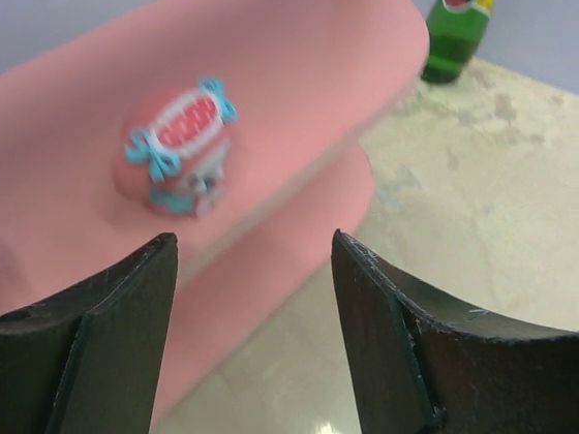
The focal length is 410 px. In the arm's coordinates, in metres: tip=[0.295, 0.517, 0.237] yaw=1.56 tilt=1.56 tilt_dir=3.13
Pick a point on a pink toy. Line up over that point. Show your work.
Pink toy: pixel (178, 136)
Where the gripper would land: (267, 388)
Offset right in the image ≈ -0.024 m
Offset up in the image ≈ 0.026 m
Image right, in the arm's axes = (cos(yaw), sin(yaw)) = (cos(1.56), sin(1.56)) = (0.011, 1.000)
Image up, in the arm's axes = (-sin(yaw), cos(yaw)) = (-1.000, 0.011)
Move = offset right * image right + offset up * image up = -0.024 * (0.011, 1.000) + 0.026 * (-1.000, 0.011) = (-0.026, -0.024) m
New position = tip + move = (0.295, 0.517) + (-0.026, -0.024) = (0.269, 0.493) m
Distance to move = sqrt((-0.026)^2 + (-0.024)^2) = 0.035 m
Lined up to begin with (within 0.02 m)? 0.035 >= 0.02, so no
